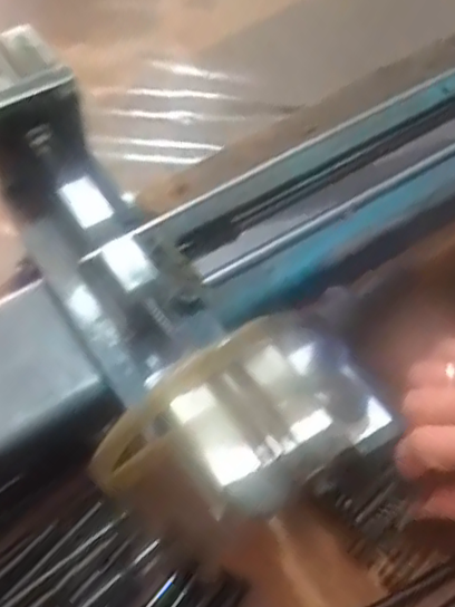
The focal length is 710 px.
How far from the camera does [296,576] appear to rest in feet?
1.25

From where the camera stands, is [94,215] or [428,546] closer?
[94,215]

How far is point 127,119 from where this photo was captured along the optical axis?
0.55 meters

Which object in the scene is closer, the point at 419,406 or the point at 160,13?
the point at 419,406

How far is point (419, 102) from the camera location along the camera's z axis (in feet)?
1.52

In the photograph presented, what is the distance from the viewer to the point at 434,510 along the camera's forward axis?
0.37m

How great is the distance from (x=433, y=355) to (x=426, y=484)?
0.07 m

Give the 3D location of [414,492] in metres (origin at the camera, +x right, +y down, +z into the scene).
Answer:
(0.098, 0.099, 0.369)

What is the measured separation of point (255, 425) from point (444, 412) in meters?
0.14

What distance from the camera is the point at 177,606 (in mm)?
375

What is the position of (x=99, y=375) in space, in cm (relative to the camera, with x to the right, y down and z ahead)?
(-6.3, 3.6, 34.8)

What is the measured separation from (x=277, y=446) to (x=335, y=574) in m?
0.17

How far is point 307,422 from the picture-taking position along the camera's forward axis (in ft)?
0.87

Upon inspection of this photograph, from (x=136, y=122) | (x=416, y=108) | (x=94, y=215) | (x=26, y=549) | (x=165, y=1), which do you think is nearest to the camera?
(x=94, y=215)

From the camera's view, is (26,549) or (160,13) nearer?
(26,549)

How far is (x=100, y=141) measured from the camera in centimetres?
53.8

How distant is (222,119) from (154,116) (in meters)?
0.05

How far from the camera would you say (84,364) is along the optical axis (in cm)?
35.1

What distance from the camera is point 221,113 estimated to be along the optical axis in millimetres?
572

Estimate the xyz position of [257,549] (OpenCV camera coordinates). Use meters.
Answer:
(0.016, 0.136, 0.385)

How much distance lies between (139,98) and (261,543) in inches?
13.95

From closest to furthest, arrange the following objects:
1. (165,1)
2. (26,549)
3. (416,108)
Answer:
(26,549)
(416,108)
(165,1)

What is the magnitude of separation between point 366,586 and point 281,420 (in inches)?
6.79
